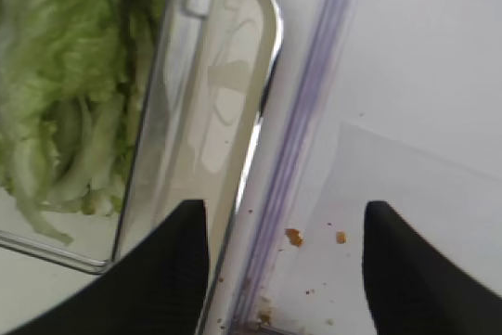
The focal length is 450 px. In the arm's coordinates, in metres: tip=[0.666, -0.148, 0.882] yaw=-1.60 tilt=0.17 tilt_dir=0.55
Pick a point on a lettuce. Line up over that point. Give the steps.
Lettuce: pixel (53, 59)
Spot straight below the gripper: (304, 127)
Offset right in the picture ≈ -0.094 m
Offset up in the picture ≈ 0.038 m
Picture right, in the arm's axes = (cos(yaw), sin(yaw)) = (cos(-1.60), sin(-1.60)) = (-0.029, -1.000)
Picture up, in the arm's axes = (-sin(yaw), cos(yaw)) = (1.000, -0.029)
Move = offset right × picture right + offset up × picture up = -0.094 × (-0.029, -1.000) + 0.038 × (1.000, -0.029) = (0.041, 0.093) m
Target = tip + move = (0.666, -0.148) + (0.041, 0.093) = (0.707, -0.055) m
Distance to move = √(0.041² + 0.093²) = 0.102 m
Lined up to begin with (within 0.02 m)? 0.102 ≥ 0.02, so no
